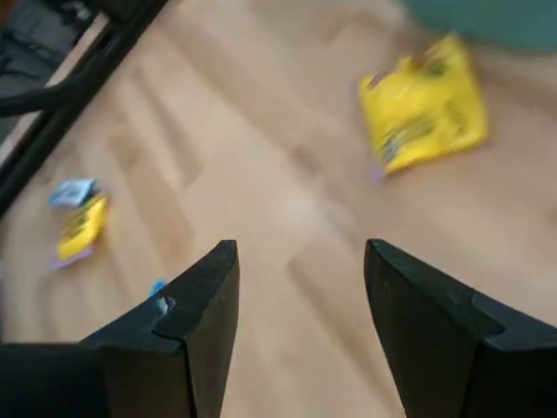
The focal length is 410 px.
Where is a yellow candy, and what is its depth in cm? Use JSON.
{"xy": [422, 120], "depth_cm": 22.7}
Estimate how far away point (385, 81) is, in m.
0.249
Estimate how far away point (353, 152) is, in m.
0.268
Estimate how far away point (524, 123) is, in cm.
21.2
